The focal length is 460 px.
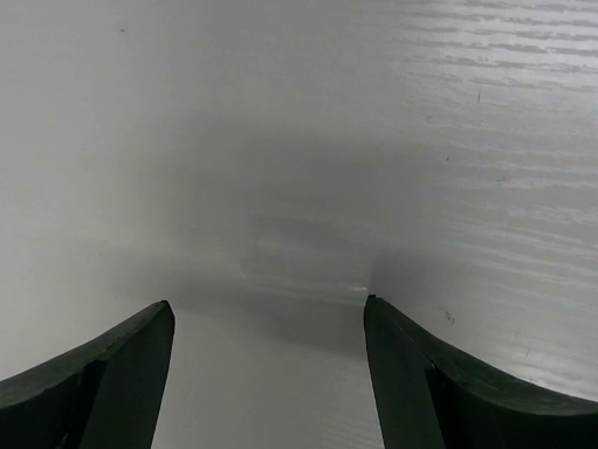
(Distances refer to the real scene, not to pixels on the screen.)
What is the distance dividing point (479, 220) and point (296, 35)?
79mm

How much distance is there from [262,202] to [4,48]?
0.111m

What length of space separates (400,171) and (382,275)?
0.112ft

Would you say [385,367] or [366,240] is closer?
[385,367]

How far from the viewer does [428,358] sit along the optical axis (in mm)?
92

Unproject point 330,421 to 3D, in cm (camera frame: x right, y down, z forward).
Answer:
(1.2, 7.3, 16.7)

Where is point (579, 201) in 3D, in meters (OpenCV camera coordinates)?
(0.081, -0.007, 0.135)

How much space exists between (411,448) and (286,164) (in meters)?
0.092

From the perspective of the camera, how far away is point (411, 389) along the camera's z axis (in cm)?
9.4

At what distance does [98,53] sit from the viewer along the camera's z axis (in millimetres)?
159

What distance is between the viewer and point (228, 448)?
0.591 ft

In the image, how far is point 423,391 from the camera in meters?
0.086

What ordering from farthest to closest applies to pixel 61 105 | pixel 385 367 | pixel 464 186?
1. pixel 61 105
2. pixel 464 186
3. pixel 385 367

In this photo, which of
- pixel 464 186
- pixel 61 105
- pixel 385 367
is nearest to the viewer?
pixel 385 367

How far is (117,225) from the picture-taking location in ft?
0.559

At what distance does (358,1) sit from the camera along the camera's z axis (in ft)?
0.452

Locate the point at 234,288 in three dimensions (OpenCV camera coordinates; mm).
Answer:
(-23, 23, 165)

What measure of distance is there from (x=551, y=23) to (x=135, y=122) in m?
0.130

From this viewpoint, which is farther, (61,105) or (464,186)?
(61,105)

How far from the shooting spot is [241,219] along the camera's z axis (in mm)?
159

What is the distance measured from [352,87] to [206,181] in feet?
0.189

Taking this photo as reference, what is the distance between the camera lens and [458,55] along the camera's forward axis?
5.32 inches

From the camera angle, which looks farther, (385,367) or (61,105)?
(61,105)
